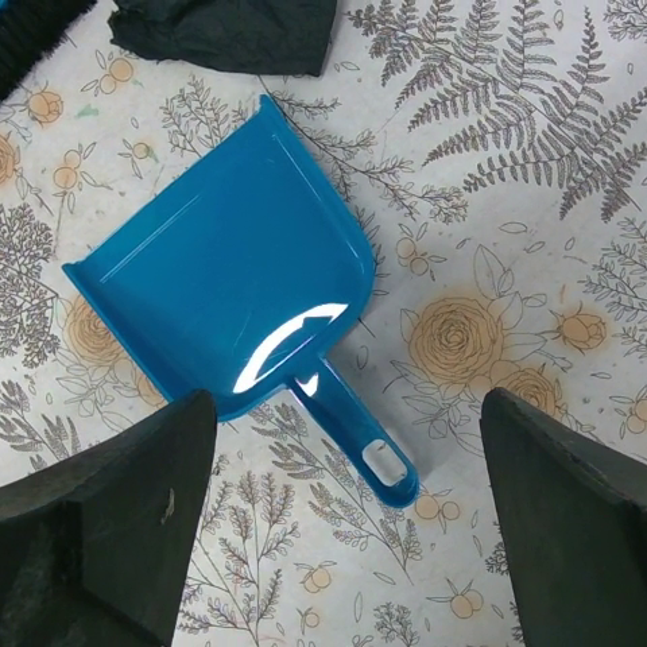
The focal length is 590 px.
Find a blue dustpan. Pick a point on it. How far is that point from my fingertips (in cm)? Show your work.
Where the fingertips would meet: at (347, 402), depth ≈ 14.9 cm
Blue dustpan: at (228, 282), depth ≈ 28.0 cm
Ahead = object depth - fingertip depth = 28.0 - 14.9 = 13.1 cm
Right of the fingertips ≈ -5.8 cm
Down from the fingertips ≈ -4.1 cm
Distance = sqrt(ahead^2 + right^2 + down^2) = sqrt(13.1^2 + (-5.8)^2 + (-4.1)^2) = 14.9 cm
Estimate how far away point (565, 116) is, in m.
0.27
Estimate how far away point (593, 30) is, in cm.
26.5
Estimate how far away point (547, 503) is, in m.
0.10
